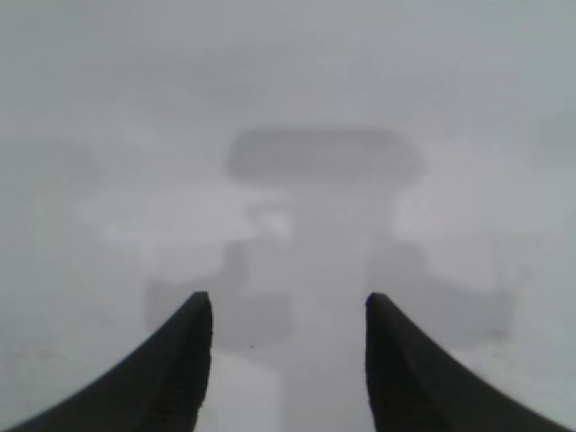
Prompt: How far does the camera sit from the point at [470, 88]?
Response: roughly 23.2 centimetres

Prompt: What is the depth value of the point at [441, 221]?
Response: roughly 22.0 centimetres

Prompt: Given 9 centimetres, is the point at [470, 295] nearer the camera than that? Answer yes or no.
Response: no

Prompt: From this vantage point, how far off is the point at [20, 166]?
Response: roughly 24.8 centimetres

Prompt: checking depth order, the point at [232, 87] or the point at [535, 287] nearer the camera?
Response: the point at [535, 287]

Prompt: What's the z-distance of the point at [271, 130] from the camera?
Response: roughly 23.7 centimetres

